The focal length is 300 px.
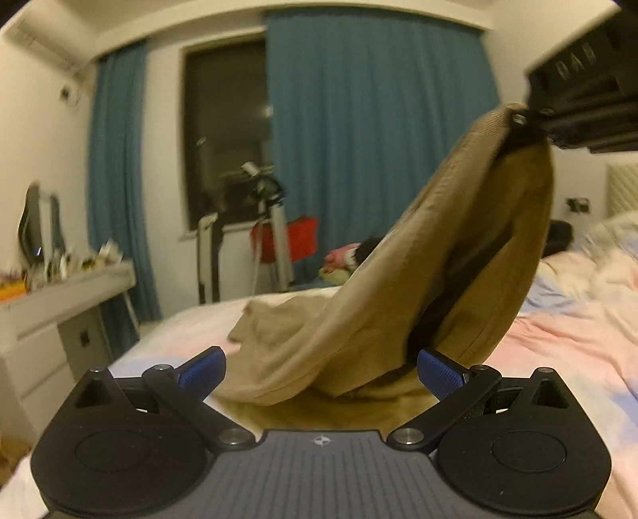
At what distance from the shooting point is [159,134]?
5.479ft

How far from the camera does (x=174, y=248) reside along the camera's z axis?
1.854 meters

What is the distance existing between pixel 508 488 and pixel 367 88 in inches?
83.11

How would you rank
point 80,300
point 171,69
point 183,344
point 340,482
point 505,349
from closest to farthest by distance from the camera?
1. point 340,482
2. point 505,349
3. point 183,344
4. point 80,300
5. point 171,69

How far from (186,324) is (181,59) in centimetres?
207.6

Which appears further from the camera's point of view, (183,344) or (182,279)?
(182,279)

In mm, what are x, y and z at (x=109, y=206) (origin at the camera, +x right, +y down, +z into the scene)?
(-1452, -497, 1624)

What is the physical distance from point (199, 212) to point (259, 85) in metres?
1.011

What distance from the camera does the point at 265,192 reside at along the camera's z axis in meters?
1.245

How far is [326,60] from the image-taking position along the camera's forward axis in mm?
1607

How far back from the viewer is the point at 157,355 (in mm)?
495

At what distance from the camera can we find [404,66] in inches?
65.64

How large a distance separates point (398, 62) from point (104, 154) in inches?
85.10

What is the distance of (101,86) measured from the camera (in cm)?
138.6

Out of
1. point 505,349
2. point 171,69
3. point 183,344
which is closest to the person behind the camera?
point 505,349

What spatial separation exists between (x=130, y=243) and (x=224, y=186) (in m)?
0.764

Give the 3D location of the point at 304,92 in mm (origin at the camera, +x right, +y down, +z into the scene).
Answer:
(-108, -1183, 1638)

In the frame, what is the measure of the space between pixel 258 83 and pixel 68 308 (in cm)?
185.2

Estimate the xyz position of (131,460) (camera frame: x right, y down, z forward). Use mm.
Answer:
(-40, 38, 44)

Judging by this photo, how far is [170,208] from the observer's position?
180.1 cm

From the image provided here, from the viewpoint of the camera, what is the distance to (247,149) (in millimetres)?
1870

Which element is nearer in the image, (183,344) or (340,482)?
(340,482)
